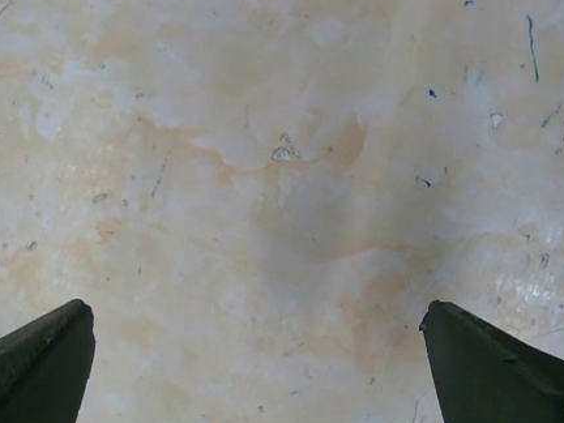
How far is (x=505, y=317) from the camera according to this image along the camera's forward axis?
8.67 inches

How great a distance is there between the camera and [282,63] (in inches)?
9.11

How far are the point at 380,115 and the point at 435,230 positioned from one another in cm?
5.0

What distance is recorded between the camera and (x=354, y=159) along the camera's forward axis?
22.8 cm

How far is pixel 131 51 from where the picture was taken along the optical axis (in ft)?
0.803

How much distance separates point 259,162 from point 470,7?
10.1cm

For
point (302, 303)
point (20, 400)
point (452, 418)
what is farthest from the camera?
point (302, 303)

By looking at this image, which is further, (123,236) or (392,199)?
(123,236)

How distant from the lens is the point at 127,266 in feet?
0.830

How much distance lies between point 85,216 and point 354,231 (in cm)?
12.1

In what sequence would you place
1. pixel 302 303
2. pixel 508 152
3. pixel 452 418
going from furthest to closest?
1. pixel 302 303
2. pixel 508 152
3. pixel 452 418

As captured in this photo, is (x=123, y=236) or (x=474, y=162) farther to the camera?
(x=123, y=236)

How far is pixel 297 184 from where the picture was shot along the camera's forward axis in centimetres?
23.4

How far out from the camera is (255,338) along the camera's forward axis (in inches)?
9.56

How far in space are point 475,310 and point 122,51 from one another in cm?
18.3

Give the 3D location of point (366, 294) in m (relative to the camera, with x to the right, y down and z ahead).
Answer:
(0.035, 0.034, 0.231)

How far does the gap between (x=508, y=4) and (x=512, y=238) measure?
8.7 cm

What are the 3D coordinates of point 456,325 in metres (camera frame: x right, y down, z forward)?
(0.039, 0.026, 0.125)

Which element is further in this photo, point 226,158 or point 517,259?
point 226,158

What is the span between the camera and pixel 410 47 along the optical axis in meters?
0.220

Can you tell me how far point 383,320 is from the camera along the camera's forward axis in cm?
23.0

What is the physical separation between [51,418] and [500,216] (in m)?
0.172

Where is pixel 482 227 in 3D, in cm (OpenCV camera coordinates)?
(7.8, 0.6, 22.0)
